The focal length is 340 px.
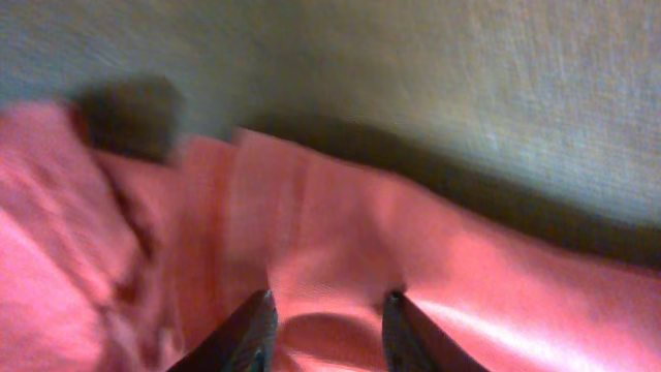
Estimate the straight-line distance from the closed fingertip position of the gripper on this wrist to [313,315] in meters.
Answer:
0.007

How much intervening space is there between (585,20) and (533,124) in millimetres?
30

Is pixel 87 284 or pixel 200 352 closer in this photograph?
pixel 200 352

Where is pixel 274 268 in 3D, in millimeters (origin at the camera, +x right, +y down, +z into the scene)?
(-16, 24, 98)

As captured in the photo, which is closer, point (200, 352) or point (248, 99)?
point (200, 352)

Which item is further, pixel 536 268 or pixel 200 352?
pixel 536 268

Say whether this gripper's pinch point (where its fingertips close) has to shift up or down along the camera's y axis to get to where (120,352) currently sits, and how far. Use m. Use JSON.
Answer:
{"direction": "down", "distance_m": 0.021}

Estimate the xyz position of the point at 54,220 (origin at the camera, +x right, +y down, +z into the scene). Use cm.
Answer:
(-8.3, 1.1, 10.0)

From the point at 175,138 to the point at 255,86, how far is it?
35 millimetres

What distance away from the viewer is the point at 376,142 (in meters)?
0.11

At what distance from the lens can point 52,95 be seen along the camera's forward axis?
0.12 metres

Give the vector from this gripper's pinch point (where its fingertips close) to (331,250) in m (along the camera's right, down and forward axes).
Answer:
(0.001, -0.016, 0.001)

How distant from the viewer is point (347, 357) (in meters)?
0.10

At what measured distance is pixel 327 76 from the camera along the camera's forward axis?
4.11 inches

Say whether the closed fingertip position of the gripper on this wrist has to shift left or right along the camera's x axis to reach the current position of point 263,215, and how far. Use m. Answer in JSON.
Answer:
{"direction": "left", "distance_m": 0.018}

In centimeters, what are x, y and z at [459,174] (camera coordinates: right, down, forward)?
(4.2, -0.4, 10.8)

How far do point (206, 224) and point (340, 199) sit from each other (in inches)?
1.63

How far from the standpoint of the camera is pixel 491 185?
10.7cm

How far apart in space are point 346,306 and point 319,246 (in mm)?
20

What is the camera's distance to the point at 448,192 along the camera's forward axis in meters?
0.11

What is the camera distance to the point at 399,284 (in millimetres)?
94

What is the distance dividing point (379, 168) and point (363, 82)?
0.092ft

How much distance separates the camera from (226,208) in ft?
0.33

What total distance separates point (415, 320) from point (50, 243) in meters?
0.11

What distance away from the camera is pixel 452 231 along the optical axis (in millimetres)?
93
